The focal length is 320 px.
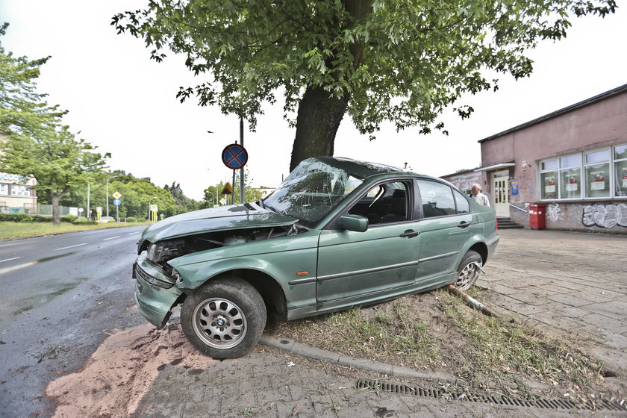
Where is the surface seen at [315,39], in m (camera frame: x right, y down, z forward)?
(0.03, -2.37, 4.47)

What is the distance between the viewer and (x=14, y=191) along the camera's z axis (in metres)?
53.1

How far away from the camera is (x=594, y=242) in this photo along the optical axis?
976 centimetres

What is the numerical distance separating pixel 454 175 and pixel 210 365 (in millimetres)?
22993

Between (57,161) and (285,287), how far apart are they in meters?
31.2

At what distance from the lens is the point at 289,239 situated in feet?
9.29

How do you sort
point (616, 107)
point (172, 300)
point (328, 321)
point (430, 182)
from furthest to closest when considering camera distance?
point (616, 107) → point (430, 182) → point (328, 321) → point (172, 300)

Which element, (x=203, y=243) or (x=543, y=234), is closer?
(x=203, y=243)

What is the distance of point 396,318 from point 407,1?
3832mm

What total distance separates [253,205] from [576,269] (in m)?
6.02

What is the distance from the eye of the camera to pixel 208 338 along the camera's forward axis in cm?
270

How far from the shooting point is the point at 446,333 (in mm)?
3025

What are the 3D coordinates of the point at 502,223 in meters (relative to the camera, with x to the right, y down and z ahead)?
(9.65, 0.74, 16.34)

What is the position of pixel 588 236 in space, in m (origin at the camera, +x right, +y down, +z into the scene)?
(10.09, 1.00, 11.77)

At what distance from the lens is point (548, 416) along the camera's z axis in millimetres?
2035

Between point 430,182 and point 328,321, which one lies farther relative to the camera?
point 430,182

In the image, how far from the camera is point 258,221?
2.98m

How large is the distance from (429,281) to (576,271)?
3916mm

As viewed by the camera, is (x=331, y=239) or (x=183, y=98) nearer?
(x=331, y=239)

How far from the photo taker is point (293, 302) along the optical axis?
2.87m

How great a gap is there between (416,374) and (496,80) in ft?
21.7

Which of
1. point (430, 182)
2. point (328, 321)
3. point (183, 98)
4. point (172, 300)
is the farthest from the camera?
point (183, 98)

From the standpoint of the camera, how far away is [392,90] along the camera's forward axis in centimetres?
754
